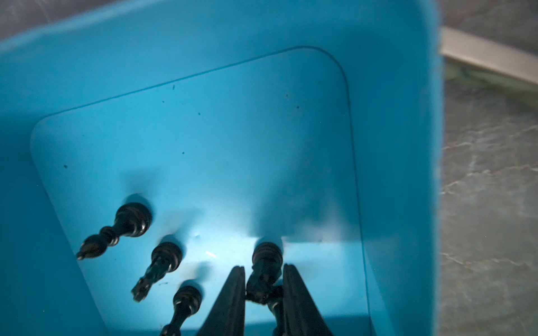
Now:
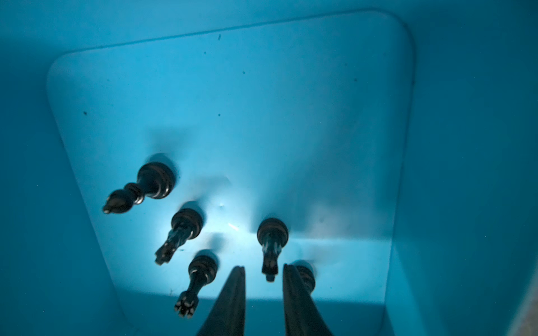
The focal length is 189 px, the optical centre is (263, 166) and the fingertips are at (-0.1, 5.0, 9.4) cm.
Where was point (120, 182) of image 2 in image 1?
[99, 226]
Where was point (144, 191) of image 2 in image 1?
[118, 232]
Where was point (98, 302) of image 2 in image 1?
out of view
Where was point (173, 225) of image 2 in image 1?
[152, 260]
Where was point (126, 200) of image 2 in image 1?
[99, 244]
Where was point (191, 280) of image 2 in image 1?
[175, 313]
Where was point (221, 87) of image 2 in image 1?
[182, 129]
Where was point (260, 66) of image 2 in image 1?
[214, 107]
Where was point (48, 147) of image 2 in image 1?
[33, 202]
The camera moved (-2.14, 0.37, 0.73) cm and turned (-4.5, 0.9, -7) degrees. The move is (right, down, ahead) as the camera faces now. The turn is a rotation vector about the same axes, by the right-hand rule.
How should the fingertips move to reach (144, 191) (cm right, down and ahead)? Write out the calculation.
In image 1: (118, 232)
Lens distortion: small
With the camera's turn undone = (118, 232) rotated by (4.5, -0.9, 7) degrees = (110, 199)
Parallax in x = 110 - 144 = -34 px
Pixels from centre = 110 - 263 = -153 px
Depth = (focal length * move right - pixels from centre * move ahead) / parallax = (189 * (-2.14) - (-153) * 0.73) / (-34) = (-404.46 - (-111.69)) / (-34) = -292.77 / (-34) = 8.6 cm
Right of the camera = (x - centre x) * depth / focal length = (144 - 263) * 8.6 / 189 = -5.4 cm
Down from the camera = (y - centre y) * depth / focal length = (191 - 166) * 8.6 / 189 = 1.1 cm
From the fingertips = (right, down, depth) - fingertips = (-5.4, 1.1, 8.6) - (-0.1, 5.0, 9.4) = (-5.3, -3.9, -0.8) cm
Between the fingers? no
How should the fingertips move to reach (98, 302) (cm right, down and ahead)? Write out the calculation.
In image 1: out of view, so can't triangulate
Depth ~ 12.2 cm
Right of the camera ~ -10.7 cm
Down from the camera ~ 8.3 cm
From the fingertips = (right, down, depth) - fingertips = (-10.7, 8.3, 12.2) - (-0.1, 5.0, 9.4) = (-10.6, 3.3, 2.8) cm
Between the fingers? no
